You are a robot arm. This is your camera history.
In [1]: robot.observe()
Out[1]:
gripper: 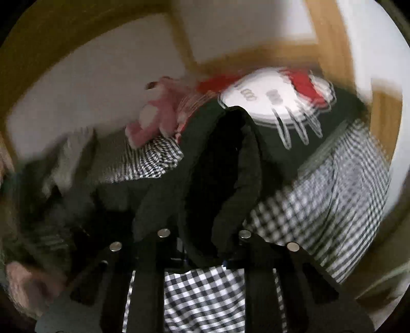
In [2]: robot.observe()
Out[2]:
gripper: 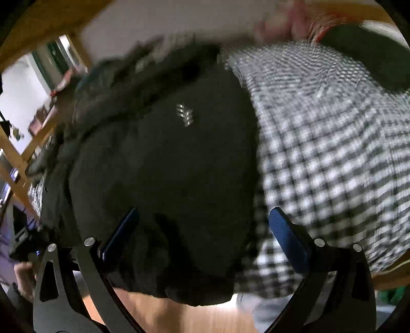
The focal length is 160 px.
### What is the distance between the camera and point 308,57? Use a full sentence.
From where the picture was taken, point 308,57 is about 27.8 centimetres away.

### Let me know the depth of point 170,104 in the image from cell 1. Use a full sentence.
The distance between the lens and point 170,104 in the image from cell 1 is 56.1 centimetres.

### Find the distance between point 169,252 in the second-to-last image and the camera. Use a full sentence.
The depth of point 169,252 in the second-to-last image is 7.2 centimetres.

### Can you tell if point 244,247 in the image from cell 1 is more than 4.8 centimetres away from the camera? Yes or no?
Yes.

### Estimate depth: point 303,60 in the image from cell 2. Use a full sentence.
Point 303,60 in the image from cell 2 has a depth from the camera of 27.9 centimetres.

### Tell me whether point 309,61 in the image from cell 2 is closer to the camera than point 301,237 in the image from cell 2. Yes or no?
No.

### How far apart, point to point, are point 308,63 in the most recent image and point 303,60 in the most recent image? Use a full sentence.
The distance of point 308,63 in the most recent image from point 303,60 in the most recent image is about 2.5 centimetres.

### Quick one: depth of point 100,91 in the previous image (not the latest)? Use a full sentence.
Relative to the camera, point 100,91 in the previous image (not the latest) sits at a depth of 90.9 centimetres.

